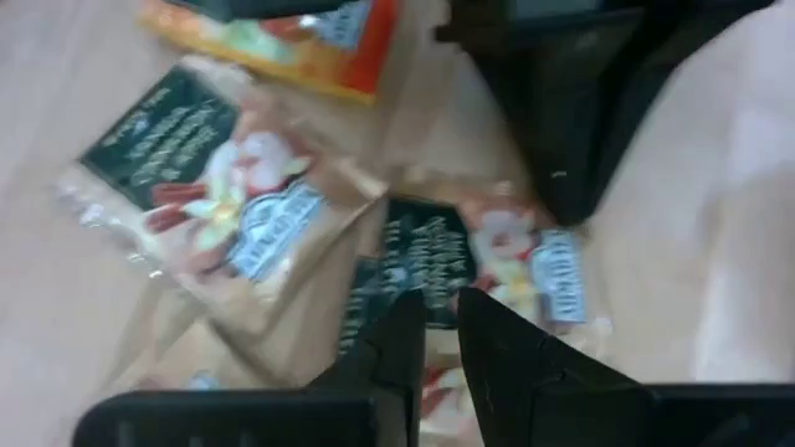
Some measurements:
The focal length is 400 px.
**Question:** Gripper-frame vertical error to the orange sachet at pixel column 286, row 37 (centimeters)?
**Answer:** The TCP, moving up or down in the gripper's own frame to center on the orange sachet at pixel column 286, row 37, needs to go 6.9 centimeters up.

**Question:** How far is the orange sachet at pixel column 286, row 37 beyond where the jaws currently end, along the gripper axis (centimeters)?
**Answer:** In the gripper's forward direction, the gap from the tips to the orange sachet at pixel column 286, row 37 measures 4.6 centimeters.

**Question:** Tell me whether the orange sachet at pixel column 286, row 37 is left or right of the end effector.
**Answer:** To reach the orange sachet at pixel column 286, row 37, the hand has to go left.

